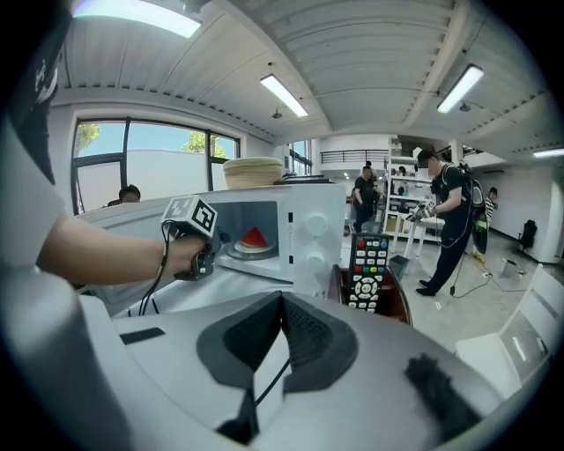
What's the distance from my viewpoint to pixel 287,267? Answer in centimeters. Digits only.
31.6
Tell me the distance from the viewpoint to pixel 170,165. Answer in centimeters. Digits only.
192.3
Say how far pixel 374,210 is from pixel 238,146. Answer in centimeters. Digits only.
394.9
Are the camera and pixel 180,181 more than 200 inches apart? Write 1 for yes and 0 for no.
0
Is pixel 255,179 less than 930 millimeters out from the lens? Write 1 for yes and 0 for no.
1
